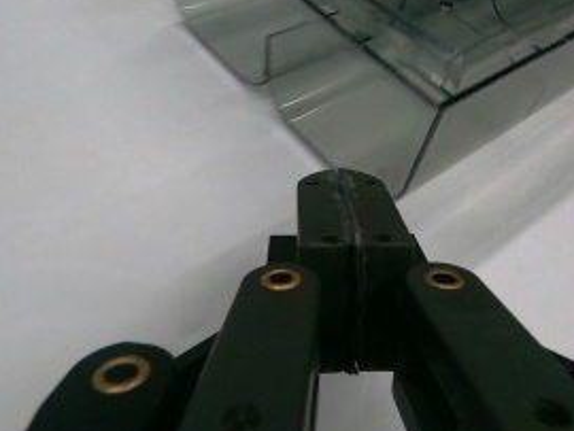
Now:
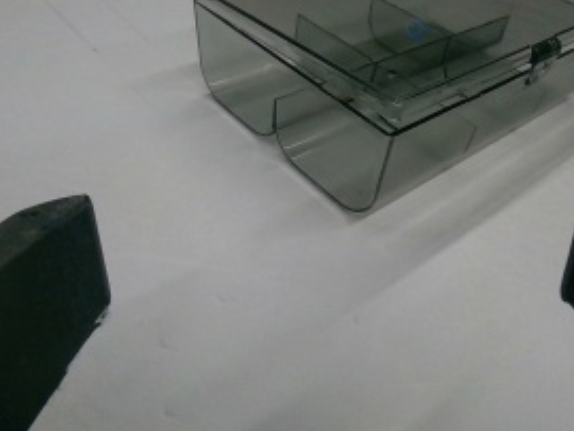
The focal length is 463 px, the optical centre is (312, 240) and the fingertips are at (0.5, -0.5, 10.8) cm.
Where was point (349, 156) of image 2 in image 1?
[366, 119]
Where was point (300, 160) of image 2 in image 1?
[301, 123]
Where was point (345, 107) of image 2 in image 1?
[362, 49]
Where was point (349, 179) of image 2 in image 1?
[366, 152]
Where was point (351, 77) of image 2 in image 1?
[376, 5]
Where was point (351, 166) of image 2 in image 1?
[368, 135]
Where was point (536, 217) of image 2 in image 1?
out of view
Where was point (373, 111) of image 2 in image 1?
[398, 55]
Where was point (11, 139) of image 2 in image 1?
out of view
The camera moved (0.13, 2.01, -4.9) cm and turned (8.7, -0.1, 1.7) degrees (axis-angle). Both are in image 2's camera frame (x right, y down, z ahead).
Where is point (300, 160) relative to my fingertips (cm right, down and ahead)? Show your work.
Match in image 1: (301, 123)
Lens distortion: small
Corrected for the turn = (301, 123) rotated by (-8.7, 0.1, -1.7) degrees = (300, 196)
Disparity in y = 196 - 160 = 36 px
Pixels from centre = 196 - 240 = -44 px
Depth = (focal length * move down - pixels from centre * move ahead) / disparity = (463 * 2.01 - (-44) * (-4.9)) / 36 = (930.63 - 215.6) / 36 = 715.03 / 36 = 19.9 cm
Right of the camera = (x - centre x) * depth / focal length = (300 - 312) * 19.9 / 463 = -0.5 cm
Down from the camera = (y - centre y) * depth / focal length = (160 - 240) * 19.9 / 463 = -3.4 cm
From the fingertips = (right, down, depth) - fingertips = (-0.5, -3.4, 19.9) - (0.5, -0.5, 10.8) = (-1.0, -2.9, 9.1) cm
Between the fingers? no
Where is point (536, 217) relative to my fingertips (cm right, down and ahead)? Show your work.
Match in image 1: out of view, so can't triangulate
Depth by eye ≈ 20.2 cm
Right of the camera = (x - centre x) * depth / focal length = (536 - 312) * 20.2 / 463 = 9.8 cm
Down from the camera = (y - centre y) * depth / focal length = (217 - 240) * 20.2 / 463 = -1.0 cm
From the fingertips = (right, down, depth) - fingertips = (9.8, -1.0, 20.2) - (0.5, -0.5, 10.8) = (9.3, -0.5, 9.4) cm
Between the fingers? no
